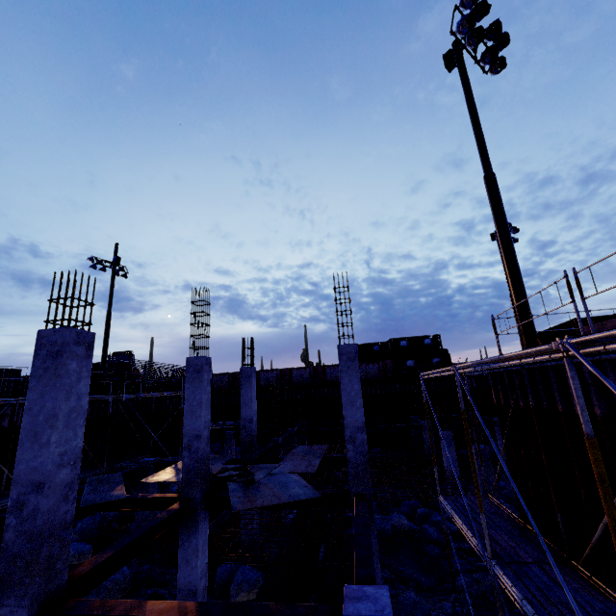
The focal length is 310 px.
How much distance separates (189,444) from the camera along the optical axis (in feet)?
31.1

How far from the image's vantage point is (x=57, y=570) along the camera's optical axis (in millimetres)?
4766

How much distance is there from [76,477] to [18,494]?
28.2 inches

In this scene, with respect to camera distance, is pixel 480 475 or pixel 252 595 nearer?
pixel 252 595

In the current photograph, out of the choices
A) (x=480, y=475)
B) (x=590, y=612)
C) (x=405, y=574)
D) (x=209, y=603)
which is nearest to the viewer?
(x=209, y=603)

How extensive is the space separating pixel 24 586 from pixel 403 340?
37.3 meters

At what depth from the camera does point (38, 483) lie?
15.5 feet

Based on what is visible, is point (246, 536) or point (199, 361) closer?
point (199, 361)

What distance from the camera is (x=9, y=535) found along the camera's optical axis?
4.60 metres

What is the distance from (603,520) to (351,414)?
5.35 m

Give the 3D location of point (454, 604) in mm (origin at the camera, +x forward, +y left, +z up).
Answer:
(8219, -3917, -7923)

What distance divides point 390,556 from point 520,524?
6.11m

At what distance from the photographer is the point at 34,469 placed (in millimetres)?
4805

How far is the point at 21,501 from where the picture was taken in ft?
15.4

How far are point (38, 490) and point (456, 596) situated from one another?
33.9 feet

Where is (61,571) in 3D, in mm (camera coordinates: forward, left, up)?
(4820, 3864, -4120)

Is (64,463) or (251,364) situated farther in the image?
(251,364)

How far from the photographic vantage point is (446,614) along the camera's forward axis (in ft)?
25.7

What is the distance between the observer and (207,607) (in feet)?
14.0

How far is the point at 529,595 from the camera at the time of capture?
529 centimetres

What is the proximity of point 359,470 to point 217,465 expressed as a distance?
22.9ft

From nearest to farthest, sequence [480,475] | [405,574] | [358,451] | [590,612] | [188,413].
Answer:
1. [590,612]
2. [358,451]
3. [188,413]
4. [405,574]
5. [480,475]

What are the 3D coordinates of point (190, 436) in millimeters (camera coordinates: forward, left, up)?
(9547, 3655, -3983)
